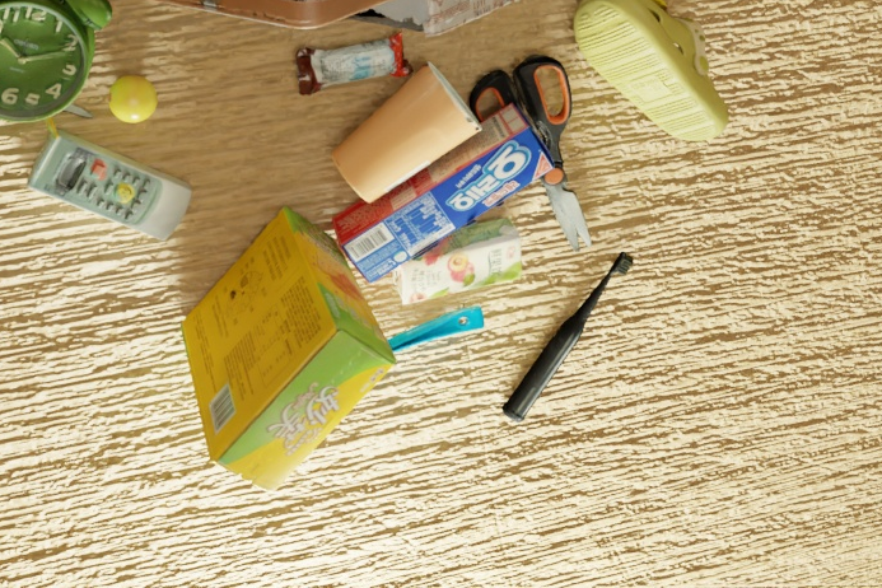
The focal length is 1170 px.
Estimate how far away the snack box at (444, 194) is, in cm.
107.7
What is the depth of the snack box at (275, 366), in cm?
100.9
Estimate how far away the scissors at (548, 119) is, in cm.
113.2
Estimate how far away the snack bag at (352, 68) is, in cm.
103.1
